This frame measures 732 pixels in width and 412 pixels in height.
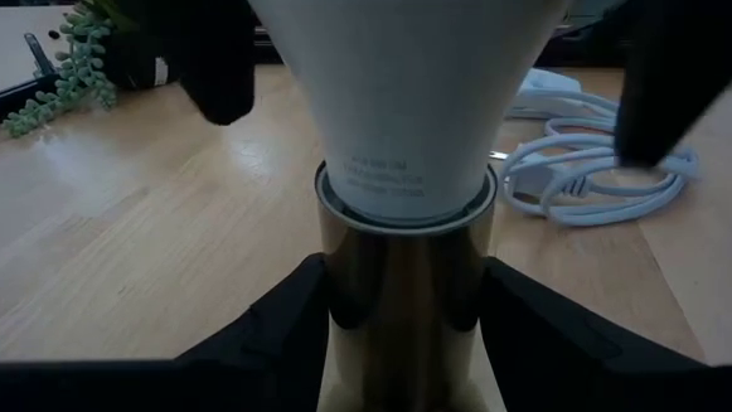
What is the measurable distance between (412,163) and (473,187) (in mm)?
16

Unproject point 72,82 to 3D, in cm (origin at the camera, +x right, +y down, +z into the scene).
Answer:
(-25.5, -10.7, 35.0)

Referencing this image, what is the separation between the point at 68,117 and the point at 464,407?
1.248 ft

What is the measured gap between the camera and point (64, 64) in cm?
35.0

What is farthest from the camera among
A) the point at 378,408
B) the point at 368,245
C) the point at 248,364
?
the point at 378,408

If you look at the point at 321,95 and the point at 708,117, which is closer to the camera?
the point at 321,95

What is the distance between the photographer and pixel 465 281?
0.086 metres

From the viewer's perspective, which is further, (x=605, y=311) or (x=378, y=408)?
(x=605, y=311)

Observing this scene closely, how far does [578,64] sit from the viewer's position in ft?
1.236

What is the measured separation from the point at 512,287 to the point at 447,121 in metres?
0.042

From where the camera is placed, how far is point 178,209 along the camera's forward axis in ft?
0.708

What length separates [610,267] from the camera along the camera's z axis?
16.5 cm

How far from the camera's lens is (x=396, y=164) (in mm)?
68

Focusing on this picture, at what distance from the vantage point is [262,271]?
0.567 ft

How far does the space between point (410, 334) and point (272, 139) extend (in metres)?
0.218

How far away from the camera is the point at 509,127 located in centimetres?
27.4

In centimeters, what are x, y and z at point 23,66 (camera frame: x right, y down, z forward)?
(-40.3, -16.5, 47.3)

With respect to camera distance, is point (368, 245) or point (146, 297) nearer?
point (368, 245)

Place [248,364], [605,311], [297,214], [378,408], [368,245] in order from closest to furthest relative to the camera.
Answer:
[248,364]
[368,245]
[378,408]
[605,311]
[297,214]

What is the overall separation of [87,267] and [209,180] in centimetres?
7.9

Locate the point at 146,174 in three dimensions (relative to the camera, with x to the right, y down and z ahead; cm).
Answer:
(-13.5, -1.9, 25.0)

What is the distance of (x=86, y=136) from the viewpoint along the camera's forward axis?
305mm

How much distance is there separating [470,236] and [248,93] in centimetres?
5.2
